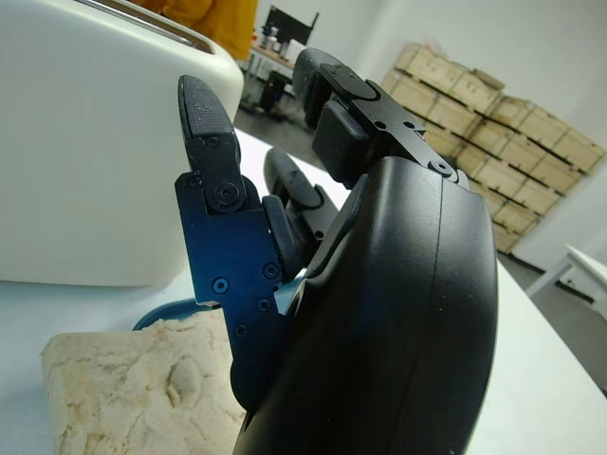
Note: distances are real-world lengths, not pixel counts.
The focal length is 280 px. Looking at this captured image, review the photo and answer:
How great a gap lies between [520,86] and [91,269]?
161.78 inches

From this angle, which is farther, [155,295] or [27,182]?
[155,295]

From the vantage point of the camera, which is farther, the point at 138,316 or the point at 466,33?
the point at 466,33

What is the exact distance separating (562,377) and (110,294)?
55.1 centimetres

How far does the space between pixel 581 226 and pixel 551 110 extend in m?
1.319

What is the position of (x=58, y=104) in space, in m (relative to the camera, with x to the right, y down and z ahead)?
(-0.103, -0.052, 0.123)

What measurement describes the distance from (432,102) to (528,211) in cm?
162.7

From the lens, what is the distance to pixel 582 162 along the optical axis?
9.418ft

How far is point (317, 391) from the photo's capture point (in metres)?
0.053

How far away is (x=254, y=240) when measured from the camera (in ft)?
0.248

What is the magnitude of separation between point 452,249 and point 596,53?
14.675 feet

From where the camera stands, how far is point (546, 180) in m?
2.988

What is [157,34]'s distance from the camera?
126mm

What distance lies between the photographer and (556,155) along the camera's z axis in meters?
2.880

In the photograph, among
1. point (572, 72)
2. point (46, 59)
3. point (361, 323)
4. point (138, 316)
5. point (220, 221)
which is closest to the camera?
point (361, 323)

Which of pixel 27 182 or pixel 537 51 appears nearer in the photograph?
pixel 27 182

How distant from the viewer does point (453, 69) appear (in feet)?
9.579

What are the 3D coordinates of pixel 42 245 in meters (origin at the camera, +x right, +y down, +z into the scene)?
(-0.144, 0.013, 0.161)

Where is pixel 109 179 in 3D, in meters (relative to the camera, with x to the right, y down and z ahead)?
(-0.098, -0.023, 0.151)

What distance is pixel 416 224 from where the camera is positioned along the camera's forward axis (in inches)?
2.51

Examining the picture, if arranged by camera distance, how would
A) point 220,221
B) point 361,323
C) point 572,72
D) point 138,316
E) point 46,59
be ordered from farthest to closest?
point 572,72 → point 138,316 → point 46,59 → point 220,221 → point 361,323

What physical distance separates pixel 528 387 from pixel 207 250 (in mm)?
435

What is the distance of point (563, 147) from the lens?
9.322 ft
